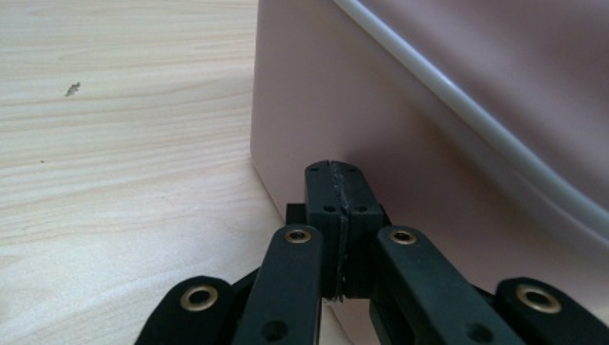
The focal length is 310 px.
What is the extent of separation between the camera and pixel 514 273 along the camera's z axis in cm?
6.8

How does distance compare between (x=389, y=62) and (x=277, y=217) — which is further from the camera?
(x=277, y=217)

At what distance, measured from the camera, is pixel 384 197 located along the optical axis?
96 mm

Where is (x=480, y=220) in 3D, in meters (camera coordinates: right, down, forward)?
(0.040, 0.011, 0.071)

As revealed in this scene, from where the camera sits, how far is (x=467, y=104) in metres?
0.068

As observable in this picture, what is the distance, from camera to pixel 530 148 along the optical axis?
0.200ft

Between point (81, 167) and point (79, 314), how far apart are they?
0.085m

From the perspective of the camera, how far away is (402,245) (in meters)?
0.070

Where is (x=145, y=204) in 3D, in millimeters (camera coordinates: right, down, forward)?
(-89, 18, 174)

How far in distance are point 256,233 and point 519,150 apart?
0.140 m

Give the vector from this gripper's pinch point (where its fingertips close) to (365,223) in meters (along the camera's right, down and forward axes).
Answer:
(0.006, 0.005, -0.034)

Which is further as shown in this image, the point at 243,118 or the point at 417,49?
the point at 243,118

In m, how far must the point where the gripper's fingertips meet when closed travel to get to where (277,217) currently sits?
0.078

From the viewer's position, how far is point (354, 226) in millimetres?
79

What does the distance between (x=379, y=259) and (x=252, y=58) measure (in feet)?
0.824

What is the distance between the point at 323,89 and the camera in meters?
0.106

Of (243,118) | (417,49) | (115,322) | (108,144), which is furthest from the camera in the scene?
(243,118)

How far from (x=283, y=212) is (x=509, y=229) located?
0.126 metres

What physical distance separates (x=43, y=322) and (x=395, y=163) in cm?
15.9

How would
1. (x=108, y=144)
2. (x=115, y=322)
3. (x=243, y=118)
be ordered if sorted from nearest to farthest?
(x=115, y=322) < (x=108, y=144) < (x=243, y=118)

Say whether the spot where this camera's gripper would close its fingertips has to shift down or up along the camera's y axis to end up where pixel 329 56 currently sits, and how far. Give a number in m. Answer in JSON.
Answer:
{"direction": "up", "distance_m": 0.043}

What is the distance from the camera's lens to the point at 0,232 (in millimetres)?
152

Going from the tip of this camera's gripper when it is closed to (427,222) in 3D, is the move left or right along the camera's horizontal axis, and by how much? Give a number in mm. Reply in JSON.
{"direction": "right", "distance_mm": 24}

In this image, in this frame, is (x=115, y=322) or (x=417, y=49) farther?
(x=115, y=322)

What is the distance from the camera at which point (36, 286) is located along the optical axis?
140mm

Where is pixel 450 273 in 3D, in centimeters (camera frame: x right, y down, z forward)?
(2.9, 2.0, 6.1)
